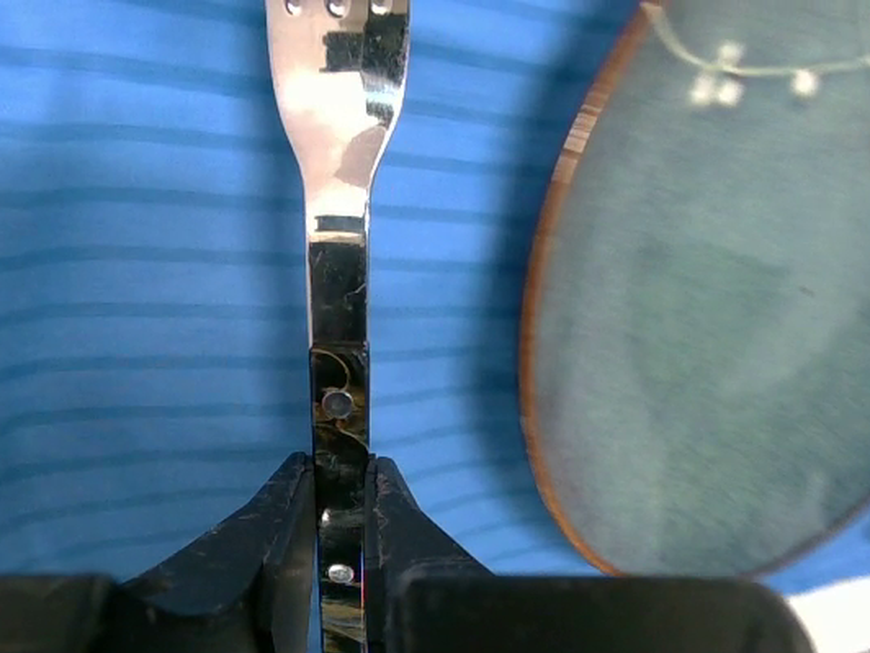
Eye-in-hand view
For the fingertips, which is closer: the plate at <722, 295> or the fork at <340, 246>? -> the fork
